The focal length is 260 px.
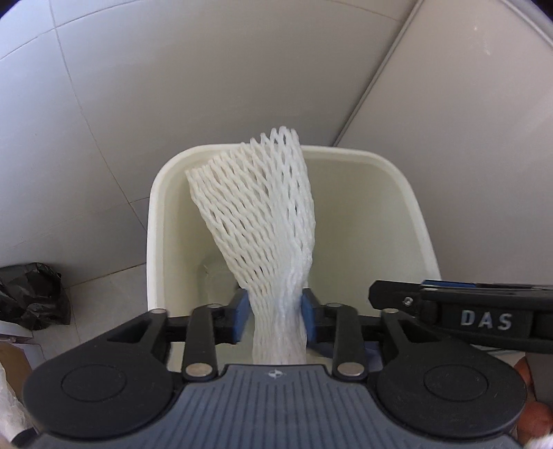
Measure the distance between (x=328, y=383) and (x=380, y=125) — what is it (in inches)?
12.33

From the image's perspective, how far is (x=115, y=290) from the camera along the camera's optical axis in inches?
18.11

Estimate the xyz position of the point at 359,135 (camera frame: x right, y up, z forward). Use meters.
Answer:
(0.111, 0.136, 0.319)

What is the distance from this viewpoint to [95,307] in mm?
436

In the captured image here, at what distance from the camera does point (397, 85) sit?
23.8 cm

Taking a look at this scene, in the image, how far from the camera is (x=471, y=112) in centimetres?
17.1

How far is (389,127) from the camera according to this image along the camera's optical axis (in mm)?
276

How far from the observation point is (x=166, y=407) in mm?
43

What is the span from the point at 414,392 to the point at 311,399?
0.026m

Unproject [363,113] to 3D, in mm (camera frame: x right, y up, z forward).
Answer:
(112, 161, 297)

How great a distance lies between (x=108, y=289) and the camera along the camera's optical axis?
0.455 m

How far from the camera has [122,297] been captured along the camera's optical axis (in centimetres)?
46.1

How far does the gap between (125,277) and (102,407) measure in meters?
0.538

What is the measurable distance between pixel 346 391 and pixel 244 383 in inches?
1.02

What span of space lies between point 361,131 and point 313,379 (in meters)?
0.329

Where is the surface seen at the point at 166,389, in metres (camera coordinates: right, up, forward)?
(-0.028, -0.039, 0.049)

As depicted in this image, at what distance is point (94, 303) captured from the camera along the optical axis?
17.24 inches

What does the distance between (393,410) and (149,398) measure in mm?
57
